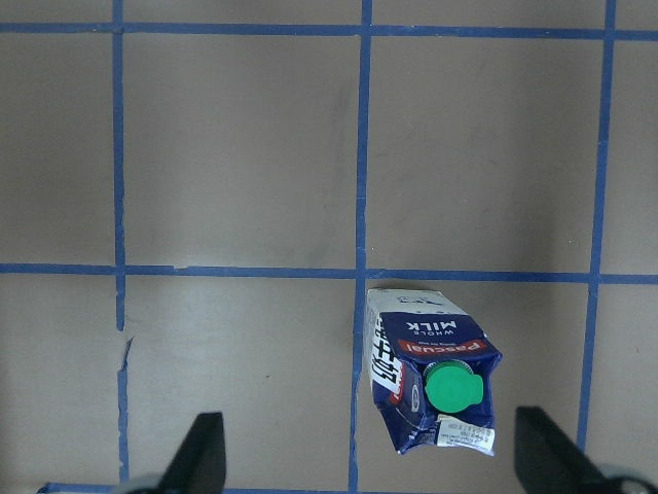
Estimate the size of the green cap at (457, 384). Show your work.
Actual size ≈ 3.6 cm
Edge pixels: (426, 393), (482, 378)
Apparent size = √((482 - 426)² + (393 - 378)²) = 58 px
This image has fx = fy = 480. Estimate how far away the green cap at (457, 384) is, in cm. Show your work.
Depth = focal length × actual size / apparent size = 480 × 3.6 / 58 = 29.8 cm
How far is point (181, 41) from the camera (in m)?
0.463
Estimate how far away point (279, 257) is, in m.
0.483
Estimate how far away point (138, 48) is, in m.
0.464
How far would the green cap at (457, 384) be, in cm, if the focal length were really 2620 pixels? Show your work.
Depth = focal length × actual size / apparent size = 2620 × 3.6 / 58 = 162.6 cm
